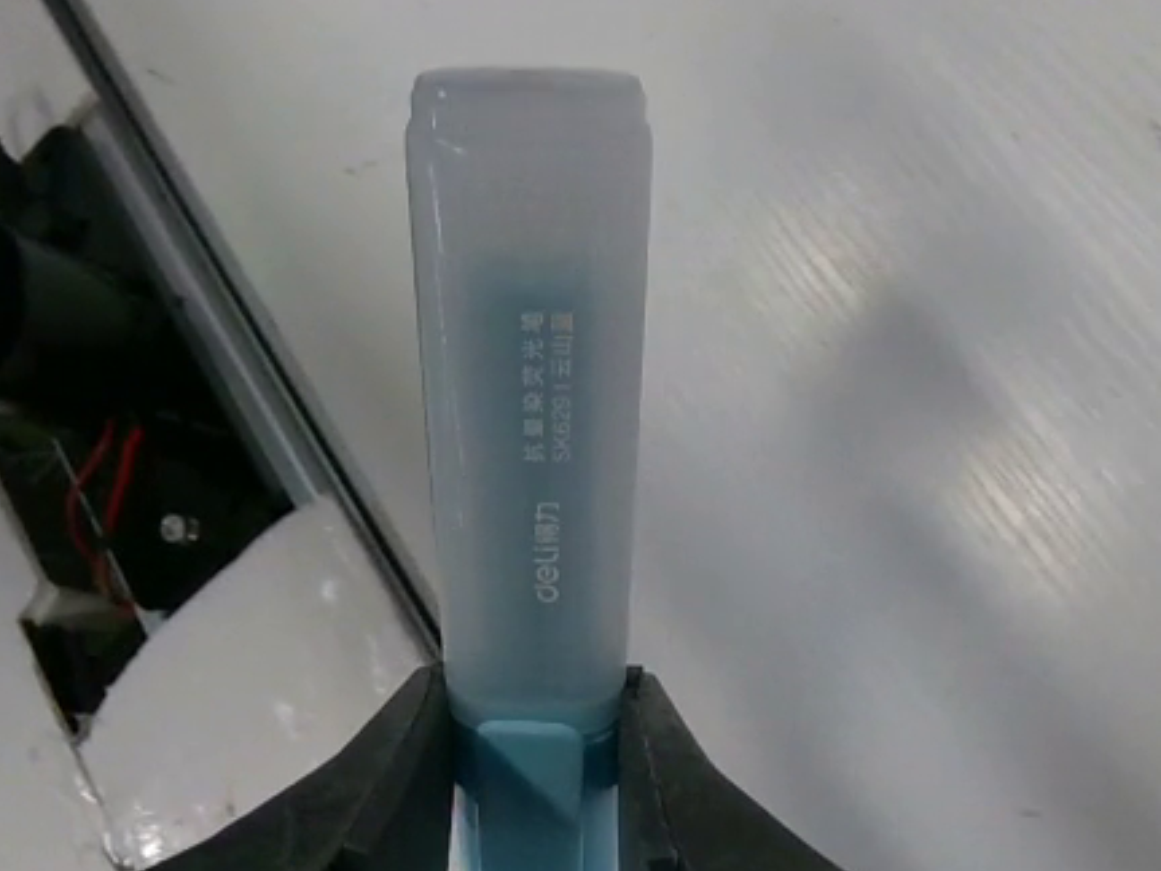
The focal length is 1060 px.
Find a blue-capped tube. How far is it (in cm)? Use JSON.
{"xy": [528, 159], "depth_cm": 9.8}
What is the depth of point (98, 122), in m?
0.420
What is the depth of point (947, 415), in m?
0.281
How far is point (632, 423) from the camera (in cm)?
11.6
